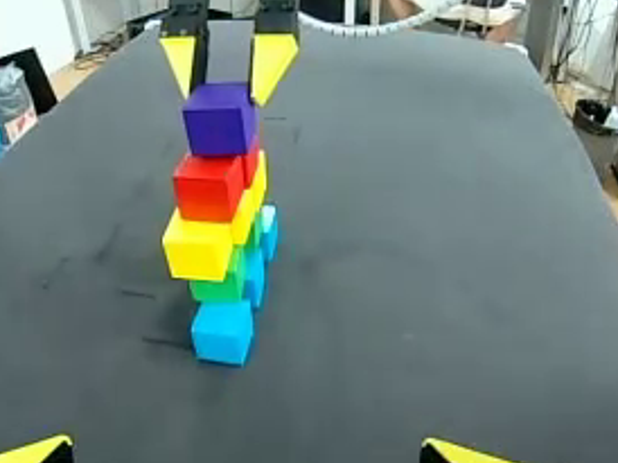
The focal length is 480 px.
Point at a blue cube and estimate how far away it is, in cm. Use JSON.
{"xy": [219, 324], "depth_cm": 28.4}
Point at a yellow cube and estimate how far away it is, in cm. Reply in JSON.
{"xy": [195, 245], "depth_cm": 25.1}
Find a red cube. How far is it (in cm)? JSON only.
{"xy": [210, 184], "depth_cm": 24.0}
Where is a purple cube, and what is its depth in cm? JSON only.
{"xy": [219, 116], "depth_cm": 22.6}
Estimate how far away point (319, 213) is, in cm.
39.3
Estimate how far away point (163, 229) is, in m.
0.40
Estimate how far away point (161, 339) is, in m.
0.32
